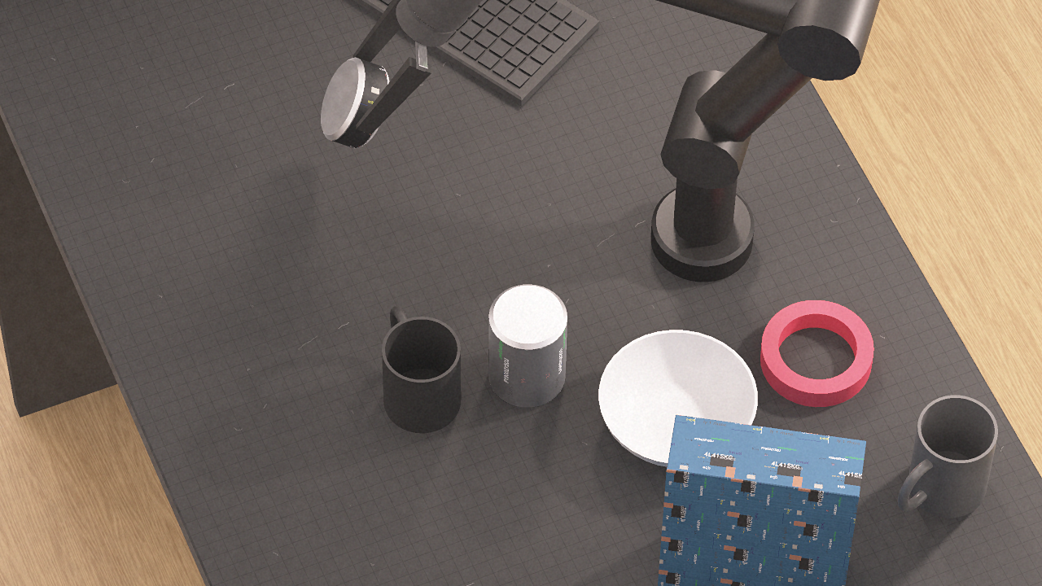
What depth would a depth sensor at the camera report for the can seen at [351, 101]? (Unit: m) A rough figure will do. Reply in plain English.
That's 3.8 meters.

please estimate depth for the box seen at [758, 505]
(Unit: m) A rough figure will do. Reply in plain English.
Close to 3.5 meters.

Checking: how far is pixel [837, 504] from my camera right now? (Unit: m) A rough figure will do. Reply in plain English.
Estimated at 3.5 meters.

